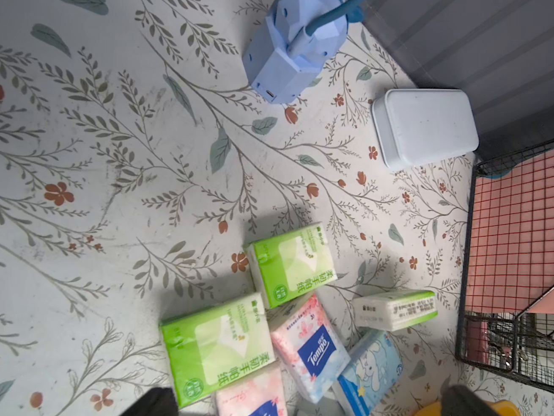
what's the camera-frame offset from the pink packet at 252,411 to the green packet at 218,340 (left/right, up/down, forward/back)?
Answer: Left by 2 centimetres, up by 5 centimetres, back by 1 centimetre.
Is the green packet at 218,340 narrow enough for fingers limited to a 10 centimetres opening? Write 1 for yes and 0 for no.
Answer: 1
